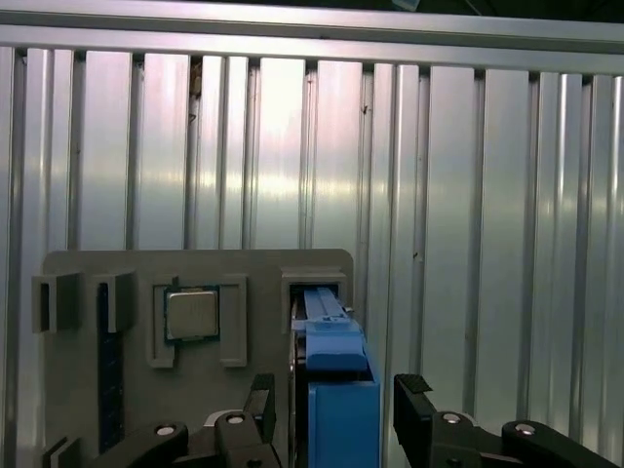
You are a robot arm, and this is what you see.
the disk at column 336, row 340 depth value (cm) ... 11.5
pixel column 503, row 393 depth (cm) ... 27.3
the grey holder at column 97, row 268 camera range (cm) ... 25.6
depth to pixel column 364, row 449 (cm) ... 10.9
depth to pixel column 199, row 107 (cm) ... 26.9
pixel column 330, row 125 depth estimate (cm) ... 26.9
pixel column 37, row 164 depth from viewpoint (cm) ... 26.3
